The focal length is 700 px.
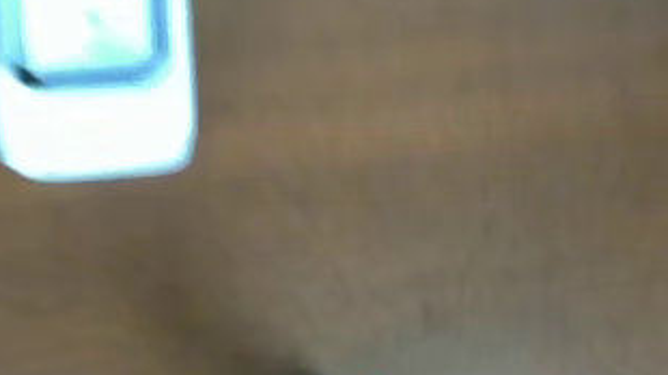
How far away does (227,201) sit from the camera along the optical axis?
387 millimetres

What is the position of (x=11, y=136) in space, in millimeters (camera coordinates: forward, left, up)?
(317, 153, 24)

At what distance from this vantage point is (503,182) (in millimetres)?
441

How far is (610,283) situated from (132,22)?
0.320 metres

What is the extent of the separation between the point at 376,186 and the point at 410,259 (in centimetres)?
4.7

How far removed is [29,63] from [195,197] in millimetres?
115

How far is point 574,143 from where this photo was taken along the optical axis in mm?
463

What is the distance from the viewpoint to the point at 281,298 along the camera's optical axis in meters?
0.383

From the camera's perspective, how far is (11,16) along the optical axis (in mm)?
306

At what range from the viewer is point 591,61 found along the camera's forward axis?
0.484 m

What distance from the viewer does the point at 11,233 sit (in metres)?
0.349

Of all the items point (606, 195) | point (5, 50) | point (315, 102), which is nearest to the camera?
point (5, 50)

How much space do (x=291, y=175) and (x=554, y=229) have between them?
0.166 metres

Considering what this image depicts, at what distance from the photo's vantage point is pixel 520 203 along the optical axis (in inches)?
17.37

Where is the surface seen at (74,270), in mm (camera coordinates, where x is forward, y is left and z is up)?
(353, 136, -43)

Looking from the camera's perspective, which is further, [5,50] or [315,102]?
[315,102]

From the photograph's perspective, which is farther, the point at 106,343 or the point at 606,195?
the point at 606,195
